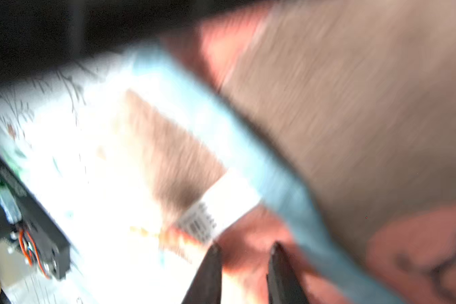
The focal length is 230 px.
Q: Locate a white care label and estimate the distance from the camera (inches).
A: (213, 214), 4.2 inches
